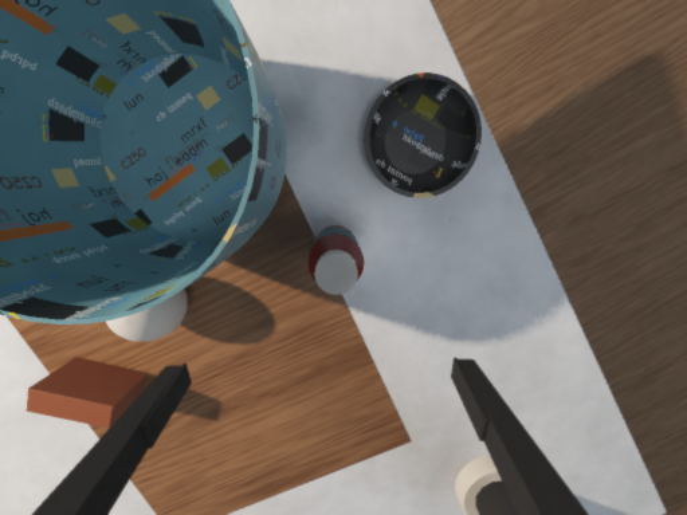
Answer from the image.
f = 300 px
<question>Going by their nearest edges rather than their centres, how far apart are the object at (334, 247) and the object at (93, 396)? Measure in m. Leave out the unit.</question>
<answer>0.232</answer>
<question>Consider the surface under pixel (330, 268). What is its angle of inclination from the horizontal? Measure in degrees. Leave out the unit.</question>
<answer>0</answer>
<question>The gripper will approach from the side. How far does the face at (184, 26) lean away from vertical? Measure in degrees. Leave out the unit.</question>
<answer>9</answer>
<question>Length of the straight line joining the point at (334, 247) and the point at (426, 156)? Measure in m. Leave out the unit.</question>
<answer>0.144</answer>
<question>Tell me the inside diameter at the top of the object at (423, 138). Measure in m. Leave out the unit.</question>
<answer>0.095</answer>
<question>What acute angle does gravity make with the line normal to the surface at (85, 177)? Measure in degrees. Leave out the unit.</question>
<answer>79</answer>
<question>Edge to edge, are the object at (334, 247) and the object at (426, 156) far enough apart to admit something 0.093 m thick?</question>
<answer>no</answer>
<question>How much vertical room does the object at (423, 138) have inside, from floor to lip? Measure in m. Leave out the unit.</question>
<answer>0.026</answer>
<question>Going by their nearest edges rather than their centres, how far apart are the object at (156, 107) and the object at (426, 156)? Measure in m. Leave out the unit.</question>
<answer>0.068</answer>
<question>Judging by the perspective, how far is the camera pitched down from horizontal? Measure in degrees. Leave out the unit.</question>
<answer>77</answer>
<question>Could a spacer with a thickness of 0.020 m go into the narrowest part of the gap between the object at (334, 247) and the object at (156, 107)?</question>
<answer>yes</answer>
